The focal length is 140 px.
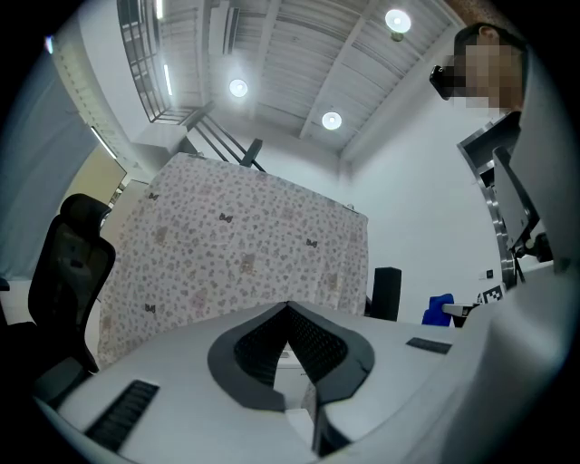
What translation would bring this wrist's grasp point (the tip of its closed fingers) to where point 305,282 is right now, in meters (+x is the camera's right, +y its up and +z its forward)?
(0.092, -0.281, 0.741)

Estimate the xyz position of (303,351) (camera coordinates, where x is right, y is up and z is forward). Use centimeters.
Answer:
(0.9, -8.6, 7.9)

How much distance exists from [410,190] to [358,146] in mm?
2850

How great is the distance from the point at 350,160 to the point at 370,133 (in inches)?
47.85

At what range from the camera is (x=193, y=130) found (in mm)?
2338

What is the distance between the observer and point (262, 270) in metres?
0.788

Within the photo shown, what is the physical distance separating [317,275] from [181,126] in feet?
11.344

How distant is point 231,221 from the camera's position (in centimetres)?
82.3

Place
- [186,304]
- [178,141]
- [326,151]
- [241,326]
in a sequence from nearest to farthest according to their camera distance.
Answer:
[241,326] < [186,304] < [178,141] < [326,151]

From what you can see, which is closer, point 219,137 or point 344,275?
point 344,275

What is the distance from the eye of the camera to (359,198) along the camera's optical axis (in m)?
3.337

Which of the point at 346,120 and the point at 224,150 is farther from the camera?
the point at 346,120

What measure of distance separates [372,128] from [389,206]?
8.917ft

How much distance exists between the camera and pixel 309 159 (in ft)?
13.855

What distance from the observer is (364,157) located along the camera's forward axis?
3.548 metres

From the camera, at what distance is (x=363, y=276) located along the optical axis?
1.012 m

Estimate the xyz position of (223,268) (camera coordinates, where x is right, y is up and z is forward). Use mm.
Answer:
(-385, -218, 727)

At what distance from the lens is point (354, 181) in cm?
377.4

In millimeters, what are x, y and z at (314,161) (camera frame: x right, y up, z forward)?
(819, 2316, 4262)

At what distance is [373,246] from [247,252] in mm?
2481

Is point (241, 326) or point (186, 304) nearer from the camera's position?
point (241, 326)

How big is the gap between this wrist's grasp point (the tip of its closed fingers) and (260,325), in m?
0.047

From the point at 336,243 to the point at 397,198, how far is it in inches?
82.98

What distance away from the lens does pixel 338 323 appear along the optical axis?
69 mm

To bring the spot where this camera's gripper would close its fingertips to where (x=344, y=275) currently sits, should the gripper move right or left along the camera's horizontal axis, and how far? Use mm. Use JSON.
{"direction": "right", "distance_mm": 400}

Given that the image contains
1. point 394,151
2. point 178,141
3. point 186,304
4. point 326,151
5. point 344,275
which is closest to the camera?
point 186,304

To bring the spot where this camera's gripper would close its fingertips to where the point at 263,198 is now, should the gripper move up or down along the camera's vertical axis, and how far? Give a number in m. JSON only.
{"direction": "up", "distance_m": 0.284}
